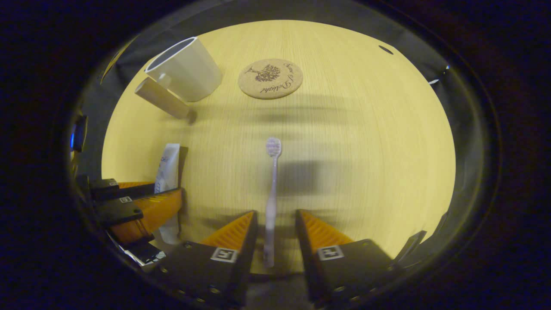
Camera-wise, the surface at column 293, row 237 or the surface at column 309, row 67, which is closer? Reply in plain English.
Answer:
The closer one is the surface at column 293, row 237.
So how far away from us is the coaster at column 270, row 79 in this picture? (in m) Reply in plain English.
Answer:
Depth: 0.172 m.
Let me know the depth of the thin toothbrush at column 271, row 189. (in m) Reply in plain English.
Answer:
Roughly 0.151 m.
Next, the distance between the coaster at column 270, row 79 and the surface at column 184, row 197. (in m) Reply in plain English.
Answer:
Roughly 0.232 m in a straight line.
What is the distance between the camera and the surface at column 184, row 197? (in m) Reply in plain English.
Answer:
About 0.159 m from the camera.
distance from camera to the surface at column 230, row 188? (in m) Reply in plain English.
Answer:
About 0.156 m.
